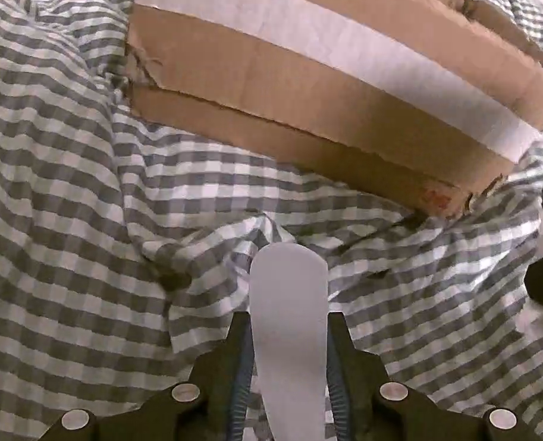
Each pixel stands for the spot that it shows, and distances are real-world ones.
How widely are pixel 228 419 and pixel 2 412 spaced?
0.13m

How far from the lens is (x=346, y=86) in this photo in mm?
194

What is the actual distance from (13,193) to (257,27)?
159mm

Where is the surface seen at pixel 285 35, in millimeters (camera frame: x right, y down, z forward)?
(7, -98, 177)

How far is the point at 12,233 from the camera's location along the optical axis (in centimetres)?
15.6

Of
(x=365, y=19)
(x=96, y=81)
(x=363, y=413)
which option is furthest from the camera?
(x=96, y=81)

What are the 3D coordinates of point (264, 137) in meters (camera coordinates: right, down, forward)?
(-0.005, -0.056, 0.243)

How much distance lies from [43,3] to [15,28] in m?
0.15

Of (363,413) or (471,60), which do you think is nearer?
(363,413)

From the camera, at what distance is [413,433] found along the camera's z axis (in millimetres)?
61

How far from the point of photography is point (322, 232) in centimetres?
24.3

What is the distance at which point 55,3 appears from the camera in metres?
0.29

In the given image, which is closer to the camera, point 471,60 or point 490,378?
point 471,60

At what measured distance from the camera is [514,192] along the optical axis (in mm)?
273

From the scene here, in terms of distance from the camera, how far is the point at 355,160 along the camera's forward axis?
24.0 centimetres

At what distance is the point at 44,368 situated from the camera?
14.8cm

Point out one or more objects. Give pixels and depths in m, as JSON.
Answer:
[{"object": "cardboard box", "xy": [330, 62], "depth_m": 0.185}, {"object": "thin white plastic blade", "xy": [288, 359], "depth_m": 0.127}]

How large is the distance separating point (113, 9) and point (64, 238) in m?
0.26
